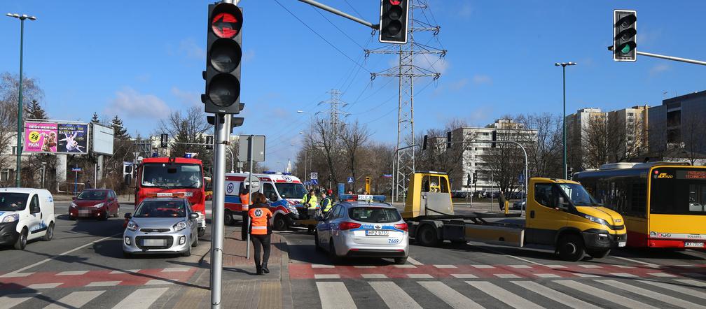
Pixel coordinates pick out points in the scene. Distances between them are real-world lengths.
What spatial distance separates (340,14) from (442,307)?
5198mm

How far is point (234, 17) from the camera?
231 inches

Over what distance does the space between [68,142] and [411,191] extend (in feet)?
162

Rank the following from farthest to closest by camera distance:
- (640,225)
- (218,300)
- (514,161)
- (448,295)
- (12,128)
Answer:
1. (514,161)
2. (12,128)
3. (640,225)
4. (448,295)
5. (218,300)

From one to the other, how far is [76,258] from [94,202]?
15.8 m

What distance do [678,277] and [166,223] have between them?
11.8 metres

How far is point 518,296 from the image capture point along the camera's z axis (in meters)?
9.34

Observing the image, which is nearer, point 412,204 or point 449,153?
point 412,204

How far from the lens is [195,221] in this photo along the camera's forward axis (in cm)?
1552

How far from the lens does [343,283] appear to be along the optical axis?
10.4 m

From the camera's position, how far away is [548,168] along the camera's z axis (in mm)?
59531

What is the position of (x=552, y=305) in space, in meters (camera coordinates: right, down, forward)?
(3.10, 2.35, 8.56)

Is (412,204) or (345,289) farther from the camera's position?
(412,204)

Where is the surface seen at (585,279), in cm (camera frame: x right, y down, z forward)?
(476, 257, 1130)

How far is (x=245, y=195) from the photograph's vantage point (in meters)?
19.4

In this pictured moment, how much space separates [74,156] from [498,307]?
76803 mm

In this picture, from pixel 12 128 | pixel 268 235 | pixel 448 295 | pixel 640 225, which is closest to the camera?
pixel 448 295

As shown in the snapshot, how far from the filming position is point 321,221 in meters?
14.9

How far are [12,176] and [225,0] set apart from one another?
227ft

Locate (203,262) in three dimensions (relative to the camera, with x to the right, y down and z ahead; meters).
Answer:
(-3.45, 2.49, 12.75)

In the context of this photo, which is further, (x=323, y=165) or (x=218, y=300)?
(x=323, y=165)

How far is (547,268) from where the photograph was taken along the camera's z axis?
43.0ft

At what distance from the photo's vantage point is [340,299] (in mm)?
8820
